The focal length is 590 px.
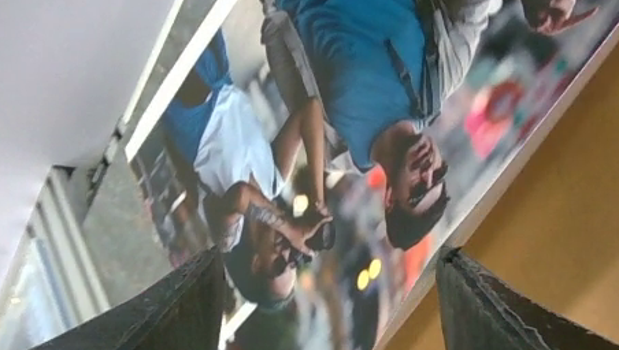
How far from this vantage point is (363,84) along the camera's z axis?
0.920ft

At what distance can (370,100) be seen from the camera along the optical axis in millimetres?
276

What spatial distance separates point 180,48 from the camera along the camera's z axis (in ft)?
1.338

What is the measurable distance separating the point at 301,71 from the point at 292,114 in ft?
0.075

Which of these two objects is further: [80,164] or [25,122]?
[80,164]

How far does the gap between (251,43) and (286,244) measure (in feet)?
0.402

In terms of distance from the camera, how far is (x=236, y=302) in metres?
0.334

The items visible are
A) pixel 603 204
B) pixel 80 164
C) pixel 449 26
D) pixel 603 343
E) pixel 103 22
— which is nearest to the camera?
pixel 603 343

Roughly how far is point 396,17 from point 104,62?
1.076ft

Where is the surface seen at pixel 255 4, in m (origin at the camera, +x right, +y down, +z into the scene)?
(-0.031, -0.099, 0.351)

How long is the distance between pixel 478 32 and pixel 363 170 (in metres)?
0.080

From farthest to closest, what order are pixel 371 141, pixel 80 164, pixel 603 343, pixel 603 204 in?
pixel 80 164, pixel 371 141, pixel 603 204, pixel 603 343

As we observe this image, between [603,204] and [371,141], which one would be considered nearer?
[603,204]

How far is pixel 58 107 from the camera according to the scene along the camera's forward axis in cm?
52.4

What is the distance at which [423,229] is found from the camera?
24.6cm

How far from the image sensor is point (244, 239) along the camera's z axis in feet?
1.099

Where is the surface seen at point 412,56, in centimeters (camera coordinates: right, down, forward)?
(4.6, -5.2, 26.0)

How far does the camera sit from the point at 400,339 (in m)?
0.250

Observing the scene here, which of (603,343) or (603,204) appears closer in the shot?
(603,343)

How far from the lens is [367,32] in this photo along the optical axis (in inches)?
11.11

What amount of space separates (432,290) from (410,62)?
0.100 m

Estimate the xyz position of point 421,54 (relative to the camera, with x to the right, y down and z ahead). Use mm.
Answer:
(49, -53, 257)

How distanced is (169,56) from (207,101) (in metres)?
0.064
